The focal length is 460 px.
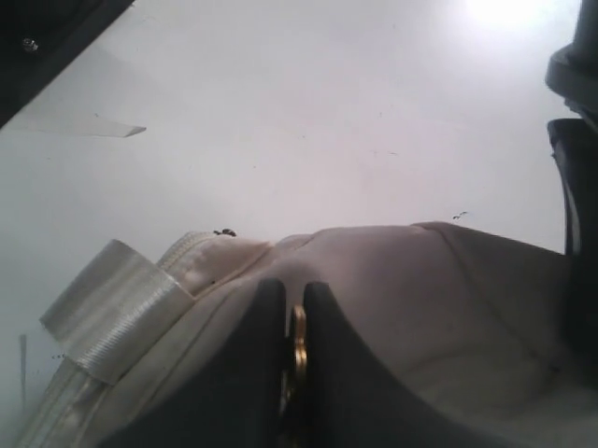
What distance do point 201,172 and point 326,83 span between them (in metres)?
0.130

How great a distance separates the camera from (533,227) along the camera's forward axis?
35.8 centimetres

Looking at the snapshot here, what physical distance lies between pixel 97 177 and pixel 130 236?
0.047 meters

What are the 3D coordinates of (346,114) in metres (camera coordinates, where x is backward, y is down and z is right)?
(-0.368, -0.071, 0.038)

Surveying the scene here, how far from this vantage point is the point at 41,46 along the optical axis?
0.316 m

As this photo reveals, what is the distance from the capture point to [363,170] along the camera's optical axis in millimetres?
350

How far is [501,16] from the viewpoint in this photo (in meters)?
0.448

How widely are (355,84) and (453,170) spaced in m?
0.106

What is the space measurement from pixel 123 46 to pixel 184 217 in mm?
148

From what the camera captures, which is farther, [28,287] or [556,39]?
[556,39]

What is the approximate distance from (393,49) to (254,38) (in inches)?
4.79

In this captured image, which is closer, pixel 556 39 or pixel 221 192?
pixel 221 192

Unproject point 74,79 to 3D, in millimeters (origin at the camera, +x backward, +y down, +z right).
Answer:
(-334, -89, -161)

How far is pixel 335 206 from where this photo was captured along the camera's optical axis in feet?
1.093

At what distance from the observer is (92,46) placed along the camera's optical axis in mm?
349

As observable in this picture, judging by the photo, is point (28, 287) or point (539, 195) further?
point (539, 195)

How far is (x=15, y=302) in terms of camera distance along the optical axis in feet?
0.866

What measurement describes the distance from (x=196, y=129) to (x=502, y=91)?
0.267m

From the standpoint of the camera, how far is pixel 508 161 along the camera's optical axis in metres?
0.379

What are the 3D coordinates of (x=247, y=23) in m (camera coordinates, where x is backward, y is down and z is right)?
(-0.386, -0.150, -0.043)

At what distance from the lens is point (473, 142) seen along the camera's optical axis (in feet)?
1.247
